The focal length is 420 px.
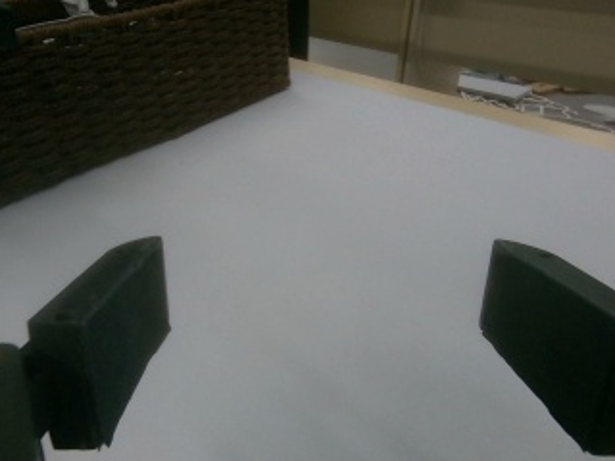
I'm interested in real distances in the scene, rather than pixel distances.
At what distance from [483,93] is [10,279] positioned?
2441 millimetres

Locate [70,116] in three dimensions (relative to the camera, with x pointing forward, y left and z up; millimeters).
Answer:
(341, 200, 97)

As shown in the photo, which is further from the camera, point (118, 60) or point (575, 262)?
point (118, 60)

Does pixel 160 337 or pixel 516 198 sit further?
pixel 516 198

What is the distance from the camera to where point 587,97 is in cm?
227.9

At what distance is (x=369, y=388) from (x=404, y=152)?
25.1cm

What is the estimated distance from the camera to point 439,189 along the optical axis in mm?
347

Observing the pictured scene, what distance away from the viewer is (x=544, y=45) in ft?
4.873

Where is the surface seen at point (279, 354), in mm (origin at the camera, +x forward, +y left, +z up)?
(222, 15, -66)

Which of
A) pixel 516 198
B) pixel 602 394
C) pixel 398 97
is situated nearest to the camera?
pixel 602 394

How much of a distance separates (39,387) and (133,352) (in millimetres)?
18

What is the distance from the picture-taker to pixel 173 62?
396mm

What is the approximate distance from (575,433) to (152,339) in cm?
8.4

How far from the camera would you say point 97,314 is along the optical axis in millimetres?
67

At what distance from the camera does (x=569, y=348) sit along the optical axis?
0.079 m

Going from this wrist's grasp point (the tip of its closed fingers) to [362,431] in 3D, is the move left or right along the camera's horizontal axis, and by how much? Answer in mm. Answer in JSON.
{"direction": "right", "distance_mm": 22}

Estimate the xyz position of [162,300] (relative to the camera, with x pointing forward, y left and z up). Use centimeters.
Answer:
(9.5, 3.3, -1.6)

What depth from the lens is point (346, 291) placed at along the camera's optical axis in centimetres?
25.7

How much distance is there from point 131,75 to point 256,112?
0.481ft

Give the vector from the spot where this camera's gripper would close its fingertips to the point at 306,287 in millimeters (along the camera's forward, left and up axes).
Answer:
(148, 4, -29)

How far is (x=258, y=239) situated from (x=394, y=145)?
0.186 meters

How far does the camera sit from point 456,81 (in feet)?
7.460

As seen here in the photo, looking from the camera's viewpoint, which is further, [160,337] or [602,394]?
[160,337]

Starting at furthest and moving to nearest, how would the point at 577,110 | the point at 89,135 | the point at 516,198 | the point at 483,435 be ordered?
the point at 577,110
the point at 89,135
the point at 516,198
the point at 483,435

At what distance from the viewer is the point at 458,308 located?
24.6cm

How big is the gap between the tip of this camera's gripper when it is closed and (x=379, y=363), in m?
0.126

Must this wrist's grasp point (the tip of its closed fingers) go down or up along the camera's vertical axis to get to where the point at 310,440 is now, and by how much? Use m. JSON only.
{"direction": "down", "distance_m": 0.087}
